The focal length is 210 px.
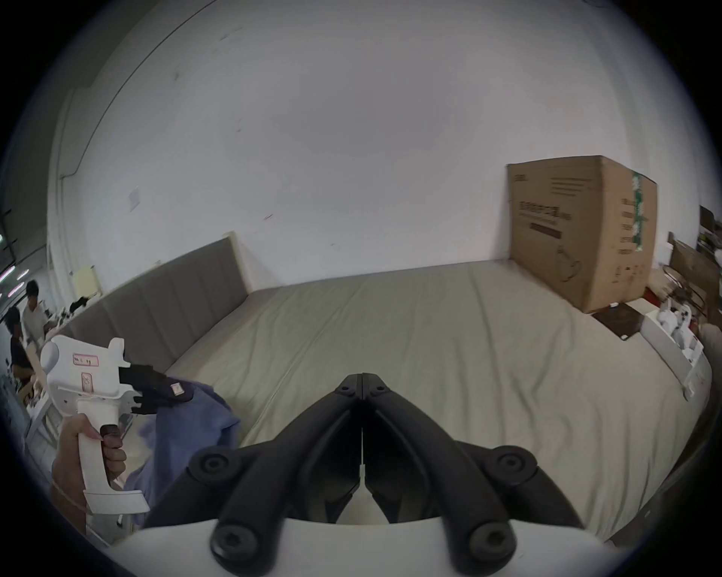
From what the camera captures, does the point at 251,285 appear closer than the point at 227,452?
No

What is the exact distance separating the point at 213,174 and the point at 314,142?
640mm

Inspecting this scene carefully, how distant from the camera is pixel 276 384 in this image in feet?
1.53

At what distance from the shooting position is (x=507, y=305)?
22.89 inches

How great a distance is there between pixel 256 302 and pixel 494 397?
105.0 cm

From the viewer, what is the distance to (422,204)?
36.68 inches

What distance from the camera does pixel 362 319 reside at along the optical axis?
682 millimetres

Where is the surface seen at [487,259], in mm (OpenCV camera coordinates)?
(669, -156, 994)

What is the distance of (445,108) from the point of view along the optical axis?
28.07 inches

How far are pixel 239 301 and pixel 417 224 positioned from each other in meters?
1.02

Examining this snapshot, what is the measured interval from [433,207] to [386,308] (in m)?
0.56

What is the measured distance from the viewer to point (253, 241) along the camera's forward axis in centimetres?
108.8

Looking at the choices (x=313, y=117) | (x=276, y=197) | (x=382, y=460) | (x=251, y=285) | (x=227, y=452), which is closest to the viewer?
(x=227, y=452)

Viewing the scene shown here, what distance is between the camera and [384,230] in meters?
1.00

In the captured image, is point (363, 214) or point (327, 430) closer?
point (327, 430)

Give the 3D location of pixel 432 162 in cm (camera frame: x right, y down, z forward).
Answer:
(33.0, -58.5, 84.4)

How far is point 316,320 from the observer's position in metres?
0.73

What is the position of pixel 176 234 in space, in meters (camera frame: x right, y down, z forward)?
(-1.296, -0.386, 1.109)

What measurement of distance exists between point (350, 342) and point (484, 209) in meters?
0.90

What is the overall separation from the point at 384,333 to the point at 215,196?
3.960 feet

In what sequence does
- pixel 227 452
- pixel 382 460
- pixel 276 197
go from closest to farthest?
pixel 227 452 < pixel 382 460 < pixel 276 197

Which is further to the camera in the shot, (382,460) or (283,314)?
(283,314)

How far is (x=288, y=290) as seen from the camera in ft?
3.52
